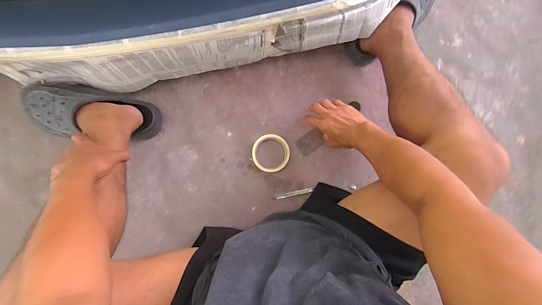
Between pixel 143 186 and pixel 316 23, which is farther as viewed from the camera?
pixel 143 186

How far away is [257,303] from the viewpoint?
0.29m

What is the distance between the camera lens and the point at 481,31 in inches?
28.10

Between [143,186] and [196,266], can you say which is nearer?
[196,266]

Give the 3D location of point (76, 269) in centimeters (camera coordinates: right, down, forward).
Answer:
(-22.9, 13.8, 29.7)

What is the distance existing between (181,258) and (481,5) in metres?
1.02

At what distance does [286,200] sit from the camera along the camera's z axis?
0.64 meters

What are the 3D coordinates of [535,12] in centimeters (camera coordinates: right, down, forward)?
(75.7, -40.1, 72.1)

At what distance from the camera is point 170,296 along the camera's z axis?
0.39 meters

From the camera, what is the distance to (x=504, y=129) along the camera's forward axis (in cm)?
69.6

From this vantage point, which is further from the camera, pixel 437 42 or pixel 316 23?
pixel 437 42

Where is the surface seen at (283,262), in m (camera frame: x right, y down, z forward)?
(0.017, 0.153, 0.349)

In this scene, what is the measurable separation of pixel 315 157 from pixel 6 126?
2.470 feet

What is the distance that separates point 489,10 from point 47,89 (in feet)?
3.82

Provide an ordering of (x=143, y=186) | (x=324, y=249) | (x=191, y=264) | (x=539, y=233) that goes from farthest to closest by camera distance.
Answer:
(x=539, y=233) > (x=143, y=186) > (x=191, y=264) > (x=324, y=249)

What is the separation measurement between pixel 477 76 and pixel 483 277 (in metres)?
0.71

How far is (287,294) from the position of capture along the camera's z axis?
29.3 centimetres

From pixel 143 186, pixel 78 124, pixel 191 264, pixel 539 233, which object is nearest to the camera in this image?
pixel 191 264

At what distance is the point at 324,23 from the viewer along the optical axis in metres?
0.53

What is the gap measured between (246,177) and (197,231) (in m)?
0.18

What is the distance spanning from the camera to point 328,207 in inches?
21.56

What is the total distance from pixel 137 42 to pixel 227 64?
0.20m

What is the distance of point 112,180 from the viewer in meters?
0.47
